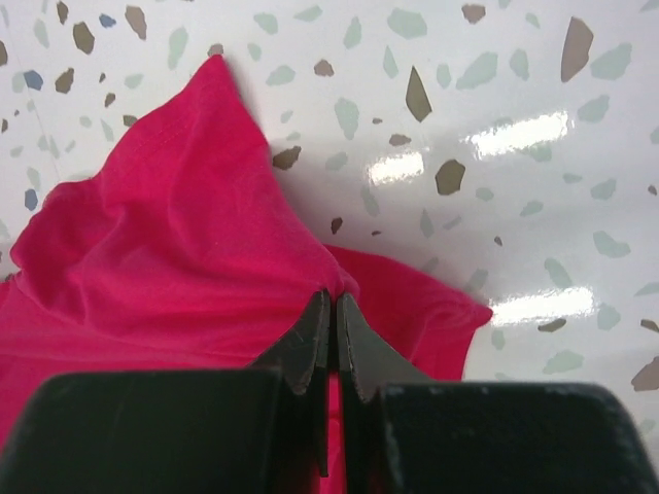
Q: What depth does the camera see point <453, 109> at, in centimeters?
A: 20.6 centimeters
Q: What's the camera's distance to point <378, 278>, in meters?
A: 0.225 meters
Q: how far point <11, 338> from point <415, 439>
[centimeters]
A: 34.3 centimeters
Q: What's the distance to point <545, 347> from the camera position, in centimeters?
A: 21.8 centimeters
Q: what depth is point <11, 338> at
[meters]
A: 0.278 meters
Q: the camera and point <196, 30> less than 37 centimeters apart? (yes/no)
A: yes
